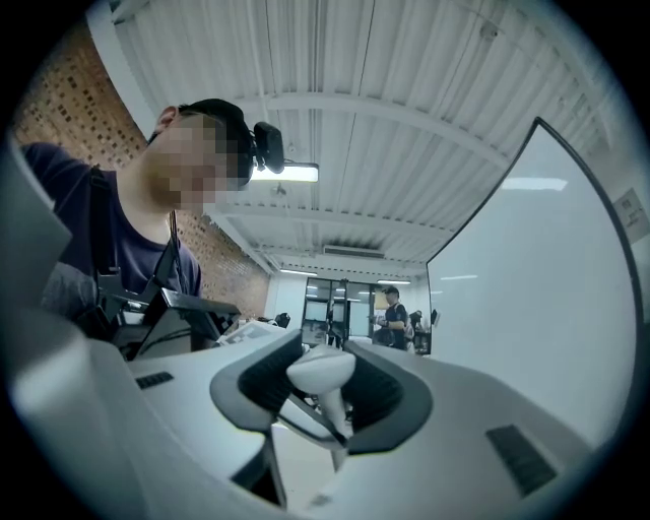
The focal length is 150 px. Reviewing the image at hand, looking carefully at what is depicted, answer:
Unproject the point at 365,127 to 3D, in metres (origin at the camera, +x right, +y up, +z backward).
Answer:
(0.419, 1.294, -1.231)

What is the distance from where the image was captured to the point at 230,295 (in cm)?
300.3

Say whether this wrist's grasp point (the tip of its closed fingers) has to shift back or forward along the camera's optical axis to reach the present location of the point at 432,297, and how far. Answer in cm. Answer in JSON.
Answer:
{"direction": "forward", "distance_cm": 91.9}

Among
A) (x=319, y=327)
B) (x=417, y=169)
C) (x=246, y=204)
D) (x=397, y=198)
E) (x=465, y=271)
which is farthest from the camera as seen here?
(x=319, y=327)

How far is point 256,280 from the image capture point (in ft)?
14.318

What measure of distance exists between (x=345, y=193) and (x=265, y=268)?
3.584 m

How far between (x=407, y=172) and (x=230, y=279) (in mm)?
3706

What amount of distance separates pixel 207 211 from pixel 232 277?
1.536 metres

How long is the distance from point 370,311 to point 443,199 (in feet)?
13.518

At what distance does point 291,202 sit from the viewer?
2.456 metres

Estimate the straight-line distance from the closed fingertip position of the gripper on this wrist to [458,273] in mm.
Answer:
990

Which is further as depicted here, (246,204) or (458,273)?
(246,204)

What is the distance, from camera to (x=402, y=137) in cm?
125.0

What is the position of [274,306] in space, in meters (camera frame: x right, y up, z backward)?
(-1.586, -1.614, -4.762)

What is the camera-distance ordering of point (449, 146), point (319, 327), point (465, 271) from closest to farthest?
1. point (465, 271)
2. point (449, 146)
3. point (319, 327)

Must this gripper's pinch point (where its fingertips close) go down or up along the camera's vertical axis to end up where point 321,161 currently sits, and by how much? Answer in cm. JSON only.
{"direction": "up", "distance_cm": 121.4}

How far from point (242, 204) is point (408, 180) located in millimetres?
2773

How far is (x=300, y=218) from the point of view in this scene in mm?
2572

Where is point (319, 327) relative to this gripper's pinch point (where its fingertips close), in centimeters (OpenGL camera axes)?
(-12.2, -235.5, -483.6)

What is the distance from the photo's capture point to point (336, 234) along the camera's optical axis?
3296mm

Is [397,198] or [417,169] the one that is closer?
[417,169]

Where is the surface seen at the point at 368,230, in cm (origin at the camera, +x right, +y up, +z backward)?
(91.5, 55.0, -301.9)

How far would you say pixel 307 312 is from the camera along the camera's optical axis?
4.851 meters

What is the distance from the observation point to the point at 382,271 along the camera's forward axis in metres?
4.929

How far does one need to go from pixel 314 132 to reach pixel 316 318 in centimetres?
482.2

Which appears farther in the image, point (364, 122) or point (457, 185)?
point (457, 185)

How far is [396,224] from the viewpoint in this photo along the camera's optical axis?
8.517 feet
